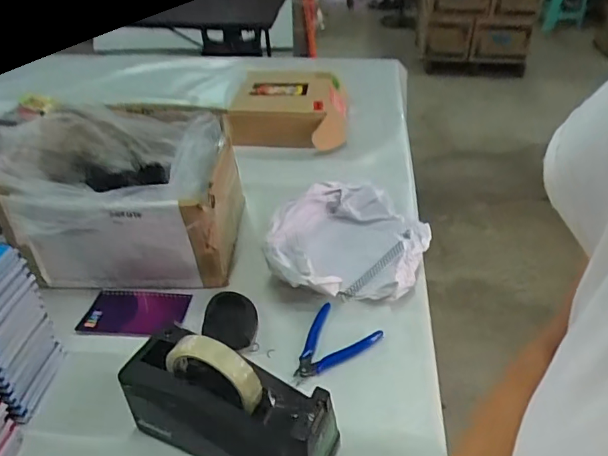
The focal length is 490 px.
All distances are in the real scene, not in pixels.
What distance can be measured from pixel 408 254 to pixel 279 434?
313mm

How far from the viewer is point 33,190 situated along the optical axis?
64.9cm

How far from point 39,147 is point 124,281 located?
26.5cm

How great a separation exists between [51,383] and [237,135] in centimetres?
63.6

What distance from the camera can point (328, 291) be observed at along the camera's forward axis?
2.059ft

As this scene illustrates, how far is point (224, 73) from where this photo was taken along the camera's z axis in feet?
6.976

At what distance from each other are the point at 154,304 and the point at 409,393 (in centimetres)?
35.9

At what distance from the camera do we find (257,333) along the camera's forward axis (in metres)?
0.620

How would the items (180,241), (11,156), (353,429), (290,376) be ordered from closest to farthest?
(353,429) → (290,376) → (180,241) → (11,156)

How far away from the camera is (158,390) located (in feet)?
1.525

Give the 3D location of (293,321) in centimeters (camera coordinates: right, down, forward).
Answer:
(-1.3, 12.3, 64.7)

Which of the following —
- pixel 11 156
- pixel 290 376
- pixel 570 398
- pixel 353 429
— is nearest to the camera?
pixel 570 398

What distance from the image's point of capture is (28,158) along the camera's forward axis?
735 millimetres

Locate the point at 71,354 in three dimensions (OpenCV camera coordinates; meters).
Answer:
(-0.283, 0.154, 0.613)

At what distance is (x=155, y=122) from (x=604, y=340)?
30.10 inches

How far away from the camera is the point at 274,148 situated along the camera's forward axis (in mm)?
1050

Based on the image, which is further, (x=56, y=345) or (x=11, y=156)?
(x=11, y=156)

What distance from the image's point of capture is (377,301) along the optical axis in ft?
2.129

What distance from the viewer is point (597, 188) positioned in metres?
0.212

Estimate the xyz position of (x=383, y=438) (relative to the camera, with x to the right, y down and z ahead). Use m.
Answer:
(0.083, 0.219, 0.509)

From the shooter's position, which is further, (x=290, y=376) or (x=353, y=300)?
(x=353, y=300)

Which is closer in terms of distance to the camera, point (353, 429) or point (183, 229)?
point (353, 429)

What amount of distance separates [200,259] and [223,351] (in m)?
0.227
